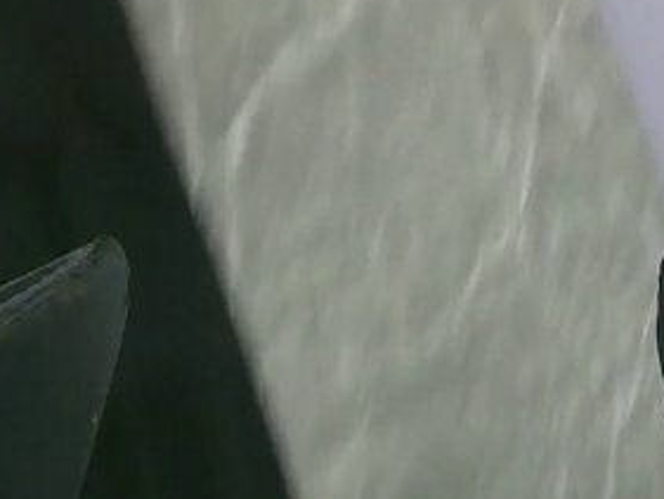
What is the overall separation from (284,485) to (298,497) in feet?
0.037

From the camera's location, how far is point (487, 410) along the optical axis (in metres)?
0.579

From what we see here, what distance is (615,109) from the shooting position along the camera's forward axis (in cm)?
72.5

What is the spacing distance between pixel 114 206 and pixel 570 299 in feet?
1.078

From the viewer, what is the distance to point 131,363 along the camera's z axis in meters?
0.462

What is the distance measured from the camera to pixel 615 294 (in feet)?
2.199

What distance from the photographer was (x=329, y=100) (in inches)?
22.29

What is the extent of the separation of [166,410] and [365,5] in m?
0.290

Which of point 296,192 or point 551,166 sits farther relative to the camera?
point 551,166

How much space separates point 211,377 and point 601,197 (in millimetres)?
350

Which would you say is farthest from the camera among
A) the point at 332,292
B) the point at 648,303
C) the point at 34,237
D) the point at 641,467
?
the point at 648,303

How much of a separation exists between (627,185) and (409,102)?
0.217 metres

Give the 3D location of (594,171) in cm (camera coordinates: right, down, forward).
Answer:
(20.1, -5.9, 69.0)

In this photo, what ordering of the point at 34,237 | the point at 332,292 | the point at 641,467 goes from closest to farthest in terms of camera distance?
the point at 34,237
the point at 332,292
the point at 641,467

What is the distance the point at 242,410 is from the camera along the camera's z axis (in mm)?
489

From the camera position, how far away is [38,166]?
1.505ft

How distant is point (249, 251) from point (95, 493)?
0.472 feet

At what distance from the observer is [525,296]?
61.9cm

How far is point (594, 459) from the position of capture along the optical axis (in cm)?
62.1

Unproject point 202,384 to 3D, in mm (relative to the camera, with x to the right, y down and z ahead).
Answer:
(-64, 66, 480)

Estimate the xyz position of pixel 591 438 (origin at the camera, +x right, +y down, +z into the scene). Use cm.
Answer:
(17.6, 12.7, 62.4)

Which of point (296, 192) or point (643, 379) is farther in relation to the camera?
point (643, 379)

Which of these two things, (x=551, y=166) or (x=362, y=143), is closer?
(x=362, y=143)
